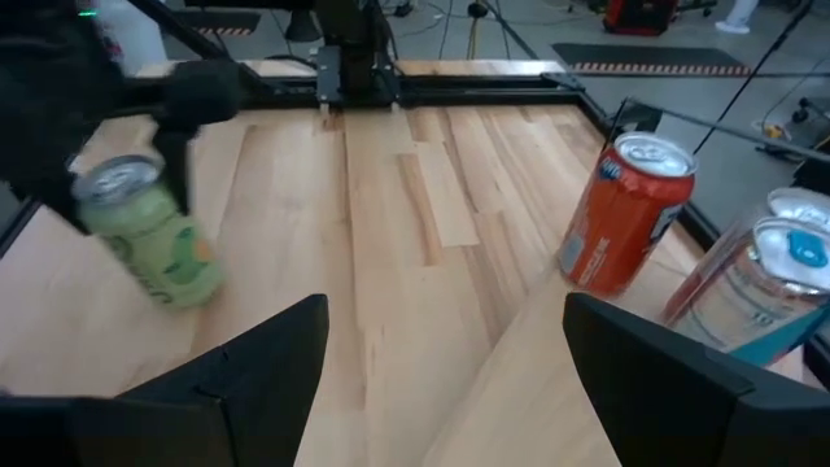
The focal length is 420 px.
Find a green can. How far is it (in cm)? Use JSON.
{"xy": [127, 212], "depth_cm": 28.2}
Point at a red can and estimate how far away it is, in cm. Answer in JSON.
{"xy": [641, 183], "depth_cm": 27.9}
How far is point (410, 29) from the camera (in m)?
3.291
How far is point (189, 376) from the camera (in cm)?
6.4
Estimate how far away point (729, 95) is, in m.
2.830
